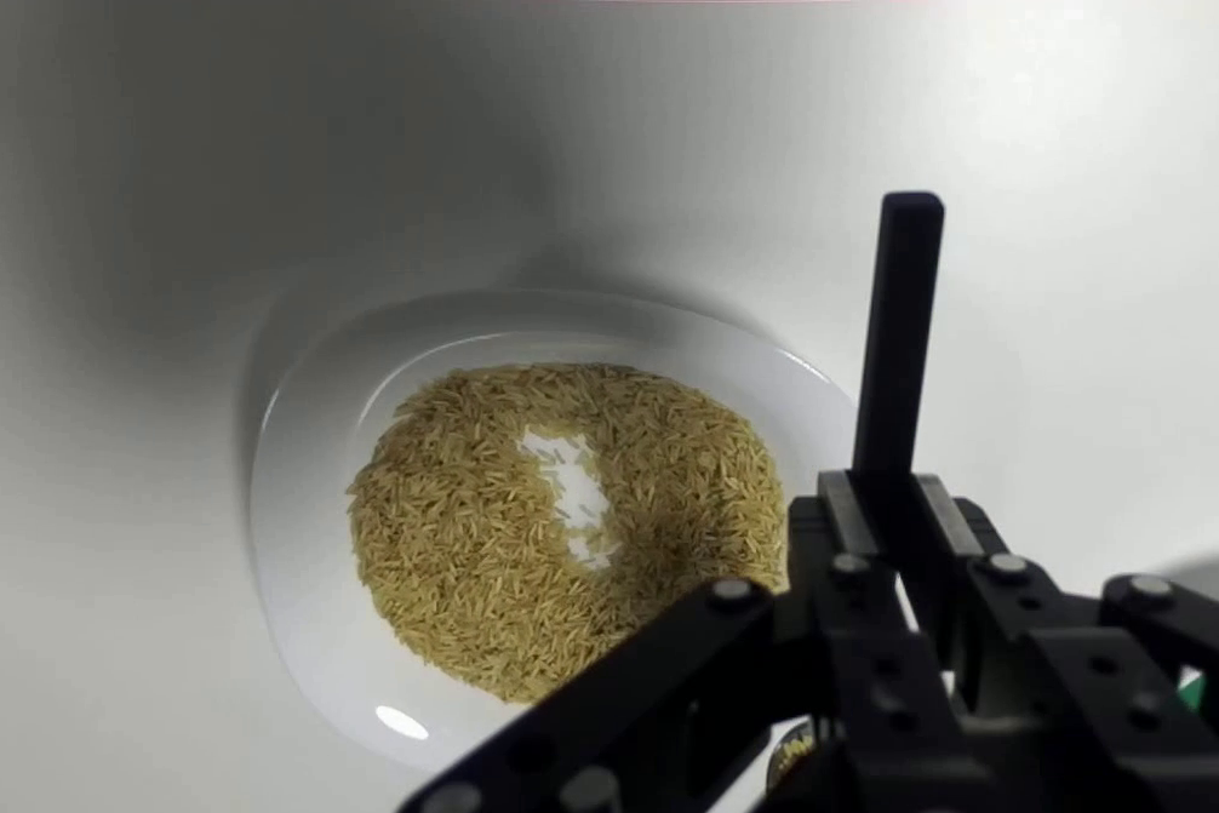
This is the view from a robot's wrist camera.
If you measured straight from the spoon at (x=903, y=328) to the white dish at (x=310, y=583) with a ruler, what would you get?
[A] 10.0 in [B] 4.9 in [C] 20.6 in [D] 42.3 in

A

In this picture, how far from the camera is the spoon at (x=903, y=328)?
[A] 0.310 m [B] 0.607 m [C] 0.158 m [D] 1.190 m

C

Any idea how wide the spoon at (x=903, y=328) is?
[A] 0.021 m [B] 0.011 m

B

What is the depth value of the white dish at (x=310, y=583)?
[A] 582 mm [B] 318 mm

B

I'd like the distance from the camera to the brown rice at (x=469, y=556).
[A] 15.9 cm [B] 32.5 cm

B

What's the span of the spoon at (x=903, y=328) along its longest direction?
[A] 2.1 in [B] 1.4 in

A

